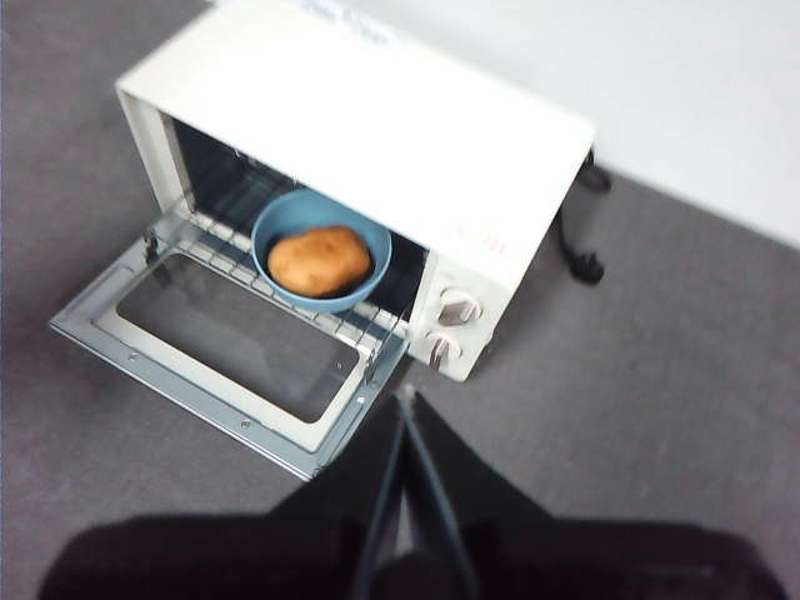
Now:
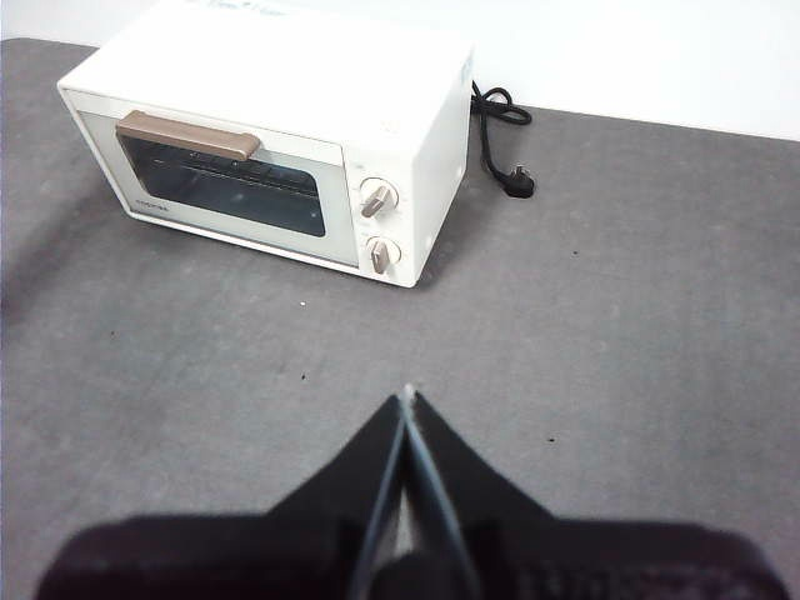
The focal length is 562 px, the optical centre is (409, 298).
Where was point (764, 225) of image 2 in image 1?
out of view
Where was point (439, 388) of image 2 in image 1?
hidden
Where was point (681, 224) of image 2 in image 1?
[744, 355]
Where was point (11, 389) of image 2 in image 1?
[9, 409]
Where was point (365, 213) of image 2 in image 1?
[443, 323]
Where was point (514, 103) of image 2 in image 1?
[595, 162]
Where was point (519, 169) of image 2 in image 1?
[592, 256]
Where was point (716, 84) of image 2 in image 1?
out of view
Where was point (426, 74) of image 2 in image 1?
[542, 174]
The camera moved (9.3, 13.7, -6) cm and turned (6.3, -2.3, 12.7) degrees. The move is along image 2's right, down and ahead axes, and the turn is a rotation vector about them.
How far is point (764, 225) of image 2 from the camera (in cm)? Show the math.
Match in image 1: out of view, so can't triangulate
Depth by eye ~ 69.0 cm
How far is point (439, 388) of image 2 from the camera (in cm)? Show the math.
Match in image 1: hidden, so can't triangulate
Depth by eye ~ 55.7 cm
